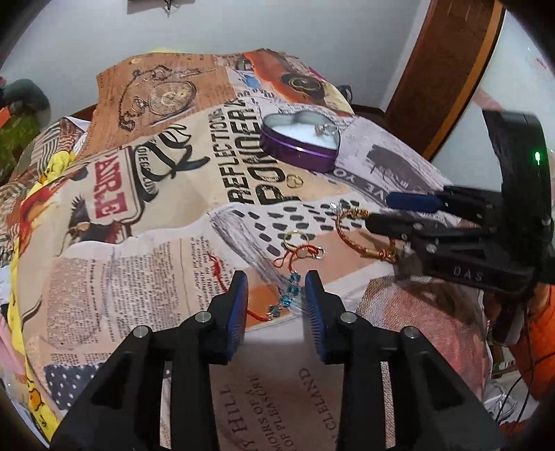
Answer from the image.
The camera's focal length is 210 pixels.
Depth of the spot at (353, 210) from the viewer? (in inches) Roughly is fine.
around 8 in
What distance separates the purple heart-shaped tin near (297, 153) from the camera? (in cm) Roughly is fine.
around 23 cm
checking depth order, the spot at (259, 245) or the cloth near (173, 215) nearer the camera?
the spot at (259, 245)
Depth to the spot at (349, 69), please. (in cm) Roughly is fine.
around 141 cm
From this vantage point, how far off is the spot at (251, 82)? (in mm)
around 520 mm
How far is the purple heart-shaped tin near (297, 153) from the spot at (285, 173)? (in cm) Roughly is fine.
around 3 cm
